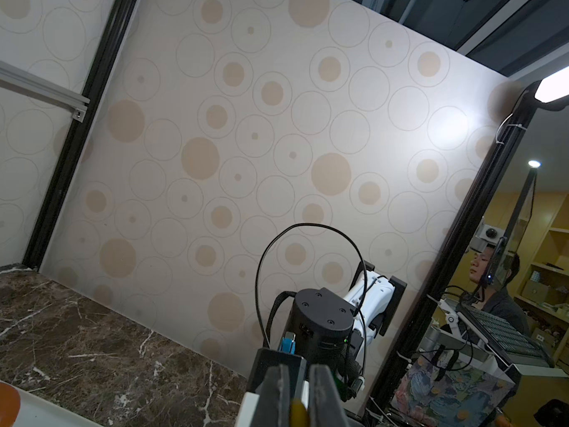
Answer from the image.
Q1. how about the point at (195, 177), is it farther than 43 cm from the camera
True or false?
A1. true

